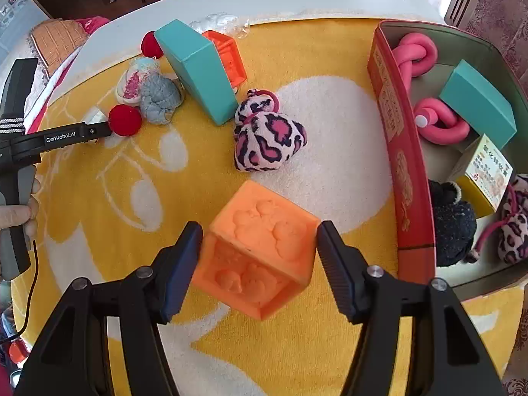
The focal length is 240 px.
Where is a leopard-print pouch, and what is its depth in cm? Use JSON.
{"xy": [267, 141], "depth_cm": 17.1}
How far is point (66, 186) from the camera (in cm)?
25.0
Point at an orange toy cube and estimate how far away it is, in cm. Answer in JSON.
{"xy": [260, 248], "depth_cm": 10.6}
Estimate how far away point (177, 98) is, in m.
0.236
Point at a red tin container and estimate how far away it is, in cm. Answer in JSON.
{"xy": [401, 149], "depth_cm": 15.4}
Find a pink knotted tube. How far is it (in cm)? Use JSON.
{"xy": [416, 54], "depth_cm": 17.5}
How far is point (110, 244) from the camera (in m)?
0.204
